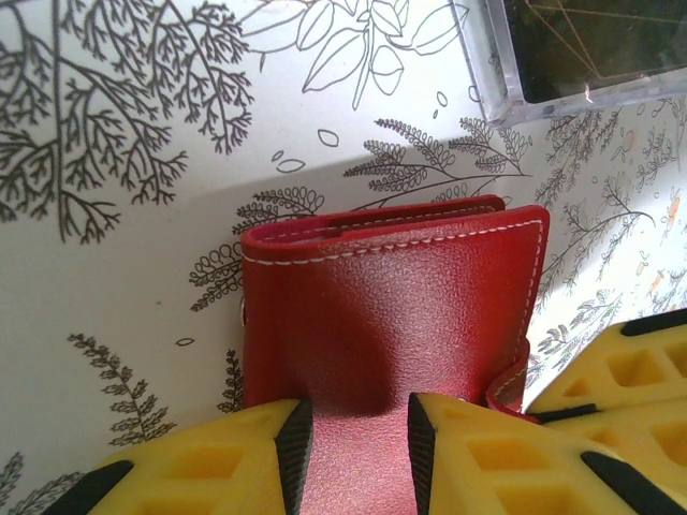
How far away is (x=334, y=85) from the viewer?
83mm

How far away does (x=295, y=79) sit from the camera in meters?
0.078

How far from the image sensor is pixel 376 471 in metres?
0.108

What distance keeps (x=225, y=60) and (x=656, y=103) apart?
0.195 metres

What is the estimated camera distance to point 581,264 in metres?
0.181

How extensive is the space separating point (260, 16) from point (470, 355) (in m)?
0.088

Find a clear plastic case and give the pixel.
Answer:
(558, 76)

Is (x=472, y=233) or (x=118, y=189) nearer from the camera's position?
(x=118, y=189)

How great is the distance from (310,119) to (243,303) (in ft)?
0.128

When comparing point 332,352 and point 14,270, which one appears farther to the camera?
point 332,352

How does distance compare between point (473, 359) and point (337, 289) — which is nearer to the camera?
point (337, 289)

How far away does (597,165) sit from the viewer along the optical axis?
164 millimetres

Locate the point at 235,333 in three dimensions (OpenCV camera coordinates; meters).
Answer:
(-0.023, 0.015, 0.086)

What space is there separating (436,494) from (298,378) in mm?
33

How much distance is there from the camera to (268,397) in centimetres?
8.6

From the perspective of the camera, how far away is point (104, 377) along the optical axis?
0.237ft

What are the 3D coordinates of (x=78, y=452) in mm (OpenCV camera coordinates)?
(-47, 34, 73)

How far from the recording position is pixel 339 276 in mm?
79
